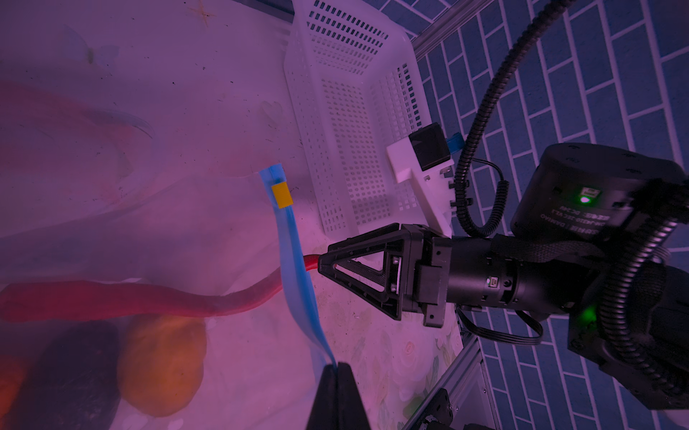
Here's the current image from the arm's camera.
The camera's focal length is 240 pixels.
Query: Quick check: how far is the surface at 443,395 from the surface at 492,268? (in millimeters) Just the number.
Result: 480
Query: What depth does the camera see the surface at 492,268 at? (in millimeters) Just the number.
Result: 183
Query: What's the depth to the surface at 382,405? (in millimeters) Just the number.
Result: 425
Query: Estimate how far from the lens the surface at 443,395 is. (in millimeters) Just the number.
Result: 532
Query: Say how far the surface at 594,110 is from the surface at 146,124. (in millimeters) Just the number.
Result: 698
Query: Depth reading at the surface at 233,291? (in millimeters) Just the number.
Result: 296
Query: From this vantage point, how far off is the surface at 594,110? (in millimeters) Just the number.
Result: 433
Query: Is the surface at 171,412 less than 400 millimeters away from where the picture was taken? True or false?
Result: True
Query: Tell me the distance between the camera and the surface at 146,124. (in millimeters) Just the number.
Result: 264
